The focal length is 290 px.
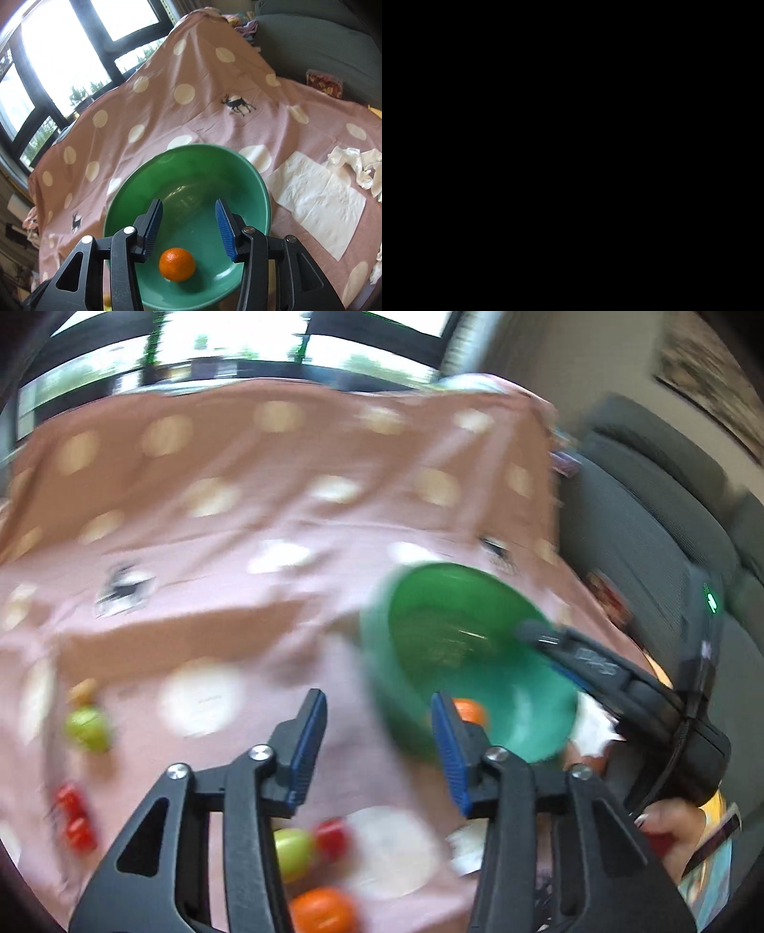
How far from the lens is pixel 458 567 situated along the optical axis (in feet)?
0.961

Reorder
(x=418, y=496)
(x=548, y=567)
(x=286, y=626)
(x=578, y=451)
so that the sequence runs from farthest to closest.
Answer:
(x=578, y=451), (x=548, y=567), (x=418, y=496), (x=286, y=626)

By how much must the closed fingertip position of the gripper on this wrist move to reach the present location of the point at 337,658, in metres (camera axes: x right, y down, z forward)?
(-0.036, -0.007, 0.103)

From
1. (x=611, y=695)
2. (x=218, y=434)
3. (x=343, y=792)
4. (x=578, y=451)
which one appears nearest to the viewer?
(x=611, y=695)

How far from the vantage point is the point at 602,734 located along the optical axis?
0.303m

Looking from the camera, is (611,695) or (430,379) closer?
(611,695)

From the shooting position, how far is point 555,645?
161 mm

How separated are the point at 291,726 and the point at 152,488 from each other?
47.0cm

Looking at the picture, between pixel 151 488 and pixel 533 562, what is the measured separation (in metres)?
0.719

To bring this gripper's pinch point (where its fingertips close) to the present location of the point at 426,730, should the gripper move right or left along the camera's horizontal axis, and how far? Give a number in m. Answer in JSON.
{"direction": "right", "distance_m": 0.026}

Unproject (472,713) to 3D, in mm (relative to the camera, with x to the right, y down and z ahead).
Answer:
(71, 71, 220)

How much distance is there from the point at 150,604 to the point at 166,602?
0.024 metres

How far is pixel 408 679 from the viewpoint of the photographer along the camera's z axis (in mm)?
266

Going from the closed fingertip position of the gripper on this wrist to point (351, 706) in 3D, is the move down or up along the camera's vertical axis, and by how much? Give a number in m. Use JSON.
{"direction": "down", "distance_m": 0.025}

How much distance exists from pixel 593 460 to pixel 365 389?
0.982m

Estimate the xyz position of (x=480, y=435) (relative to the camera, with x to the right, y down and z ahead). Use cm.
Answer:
(20.0, -38.8, 48.9)

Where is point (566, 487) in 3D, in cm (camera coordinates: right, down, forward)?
(50.3, -37.7, 62.7)

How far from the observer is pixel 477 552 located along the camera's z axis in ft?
1.626

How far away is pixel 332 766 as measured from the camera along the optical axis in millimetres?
185

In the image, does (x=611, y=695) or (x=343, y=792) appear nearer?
(x=611, y=695)

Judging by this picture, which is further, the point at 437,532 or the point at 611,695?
the point at 437,532

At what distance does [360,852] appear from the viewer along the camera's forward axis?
15.1 cm

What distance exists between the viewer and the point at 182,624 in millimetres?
212

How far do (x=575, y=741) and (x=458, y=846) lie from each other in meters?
0.212

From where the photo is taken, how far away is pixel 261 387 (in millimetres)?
360

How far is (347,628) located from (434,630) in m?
0.091

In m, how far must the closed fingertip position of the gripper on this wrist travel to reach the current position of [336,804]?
0.101
